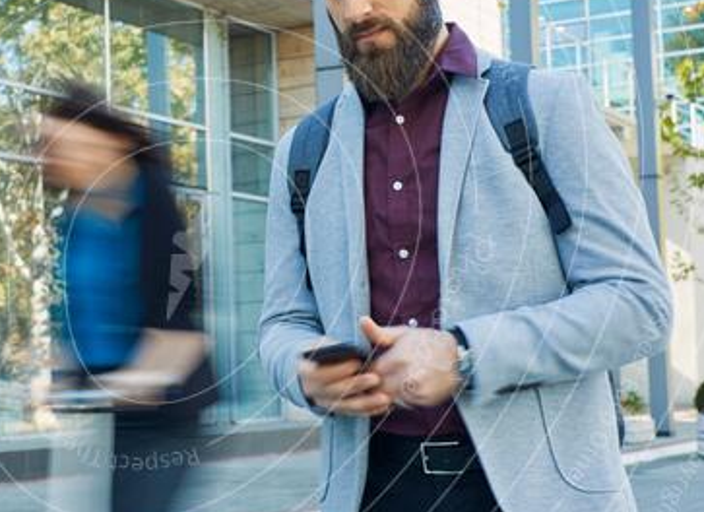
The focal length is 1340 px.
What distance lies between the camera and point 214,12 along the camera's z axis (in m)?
13.0

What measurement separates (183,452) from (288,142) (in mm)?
1456

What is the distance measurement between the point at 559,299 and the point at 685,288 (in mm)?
27587

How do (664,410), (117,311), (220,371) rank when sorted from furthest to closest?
(664,410) → (220,371) → (117,311)

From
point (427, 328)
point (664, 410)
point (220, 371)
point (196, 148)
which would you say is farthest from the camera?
point (664, 410)

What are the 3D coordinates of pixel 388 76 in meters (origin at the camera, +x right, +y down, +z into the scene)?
(0.04, -0.22, 1.70)

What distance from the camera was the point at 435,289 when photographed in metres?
1.70

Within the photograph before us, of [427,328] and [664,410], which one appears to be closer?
[427,328]

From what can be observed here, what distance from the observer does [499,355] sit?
1.53m

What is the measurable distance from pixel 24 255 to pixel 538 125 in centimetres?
1014

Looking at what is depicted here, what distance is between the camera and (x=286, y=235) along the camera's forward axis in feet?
6.19

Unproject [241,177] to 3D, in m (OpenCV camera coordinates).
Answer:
(-1.23, -0.87, 14.89)

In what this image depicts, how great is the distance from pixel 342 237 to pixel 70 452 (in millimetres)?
1791

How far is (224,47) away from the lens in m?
13.1

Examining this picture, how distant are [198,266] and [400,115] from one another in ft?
4.62

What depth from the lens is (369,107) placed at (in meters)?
1.79

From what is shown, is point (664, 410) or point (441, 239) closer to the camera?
point (441, 239)

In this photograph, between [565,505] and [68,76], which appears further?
[68,76]

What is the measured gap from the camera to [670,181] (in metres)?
23.4

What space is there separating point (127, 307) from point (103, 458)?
64 centimetres

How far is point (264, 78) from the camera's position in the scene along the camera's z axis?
1534 centimetres

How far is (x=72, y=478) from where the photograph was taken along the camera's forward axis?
359 centimetres

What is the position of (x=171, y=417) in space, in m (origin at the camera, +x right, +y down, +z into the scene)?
(-0.42, 0.38, 3.10)
